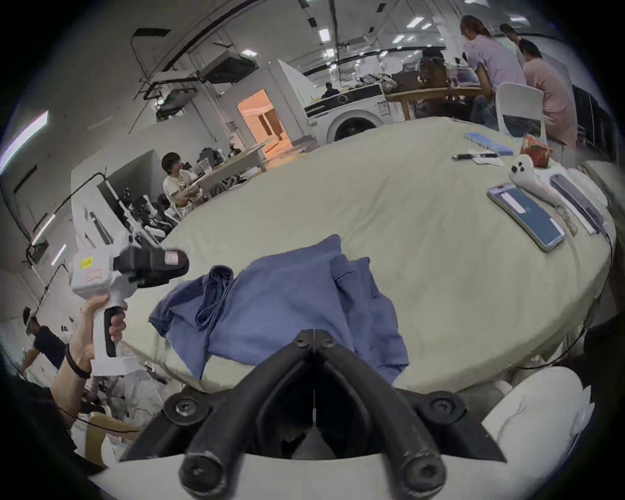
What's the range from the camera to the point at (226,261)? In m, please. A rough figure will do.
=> 0.39
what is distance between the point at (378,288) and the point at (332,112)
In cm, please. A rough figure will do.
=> 133
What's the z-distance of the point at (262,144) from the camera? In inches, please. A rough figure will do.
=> 49
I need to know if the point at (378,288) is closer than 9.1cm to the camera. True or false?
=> false
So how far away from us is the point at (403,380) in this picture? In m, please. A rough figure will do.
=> 0.12
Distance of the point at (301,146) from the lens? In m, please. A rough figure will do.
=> 4.87
